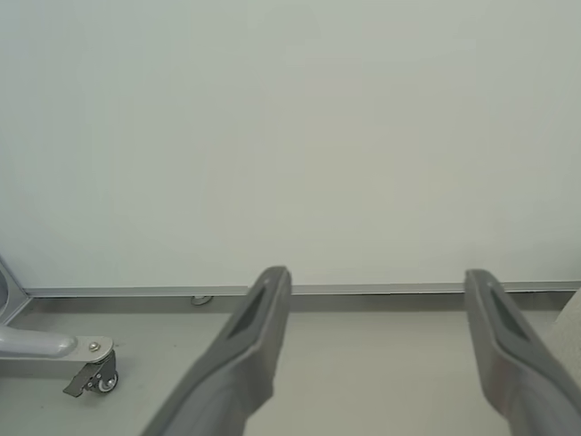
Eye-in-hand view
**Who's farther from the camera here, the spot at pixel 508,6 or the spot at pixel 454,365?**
the spot at pixel 454,365

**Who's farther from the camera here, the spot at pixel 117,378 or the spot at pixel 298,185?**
the spot at pixel 117,378

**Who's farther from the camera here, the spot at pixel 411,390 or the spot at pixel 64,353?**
the spot at pixel 64,353

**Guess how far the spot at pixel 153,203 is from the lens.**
roughly 64.9 cm

